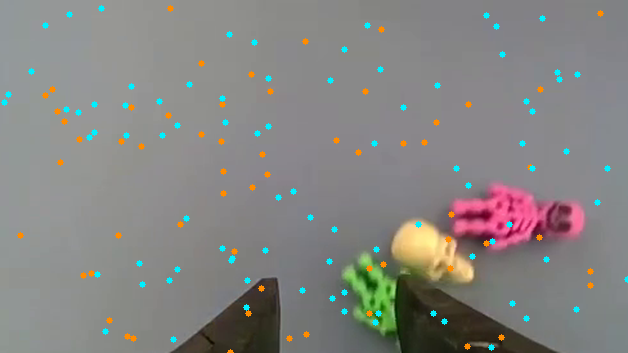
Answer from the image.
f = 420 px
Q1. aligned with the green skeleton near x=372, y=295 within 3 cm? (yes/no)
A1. yes

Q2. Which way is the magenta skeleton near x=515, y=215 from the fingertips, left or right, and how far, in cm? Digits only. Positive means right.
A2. 6

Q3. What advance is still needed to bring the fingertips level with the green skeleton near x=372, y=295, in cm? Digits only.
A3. 2

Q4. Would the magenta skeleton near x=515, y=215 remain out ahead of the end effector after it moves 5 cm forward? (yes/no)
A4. no

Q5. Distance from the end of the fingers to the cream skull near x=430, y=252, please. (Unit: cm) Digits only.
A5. 3

